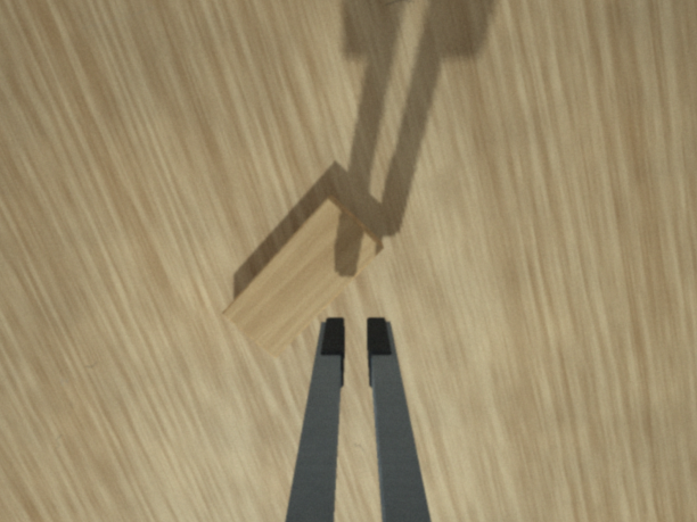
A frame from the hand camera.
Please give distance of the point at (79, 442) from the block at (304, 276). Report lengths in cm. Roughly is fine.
15 centimetres

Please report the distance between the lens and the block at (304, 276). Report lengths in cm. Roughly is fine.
16 centimetres

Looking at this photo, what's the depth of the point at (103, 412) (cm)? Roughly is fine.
19 centimetres

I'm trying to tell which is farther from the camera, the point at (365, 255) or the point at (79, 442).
The point at (79, 442)

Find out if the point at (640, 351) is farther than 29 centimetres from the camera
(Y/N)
N

